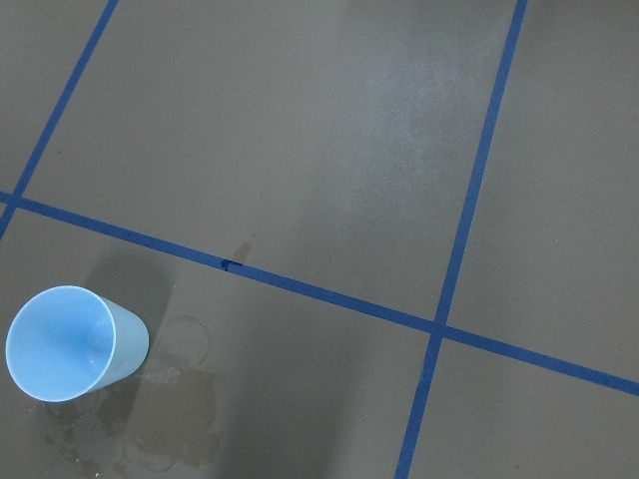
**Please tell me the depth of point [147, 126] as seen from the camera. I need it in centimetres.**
It's 43.4 centimetres away.

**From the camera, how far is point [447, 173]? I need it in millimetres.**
Maybe 412 millimetres.

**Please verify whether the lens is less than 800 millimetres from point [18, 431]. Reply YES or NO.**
YES

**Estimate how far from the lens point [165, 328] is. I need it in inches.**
Maybe 15.4 inches.

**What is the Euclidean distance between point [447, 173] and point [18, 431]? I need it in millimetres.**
424 millimetres or so.

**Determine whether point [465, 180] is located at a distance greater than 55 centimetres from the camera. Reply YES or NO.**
NO

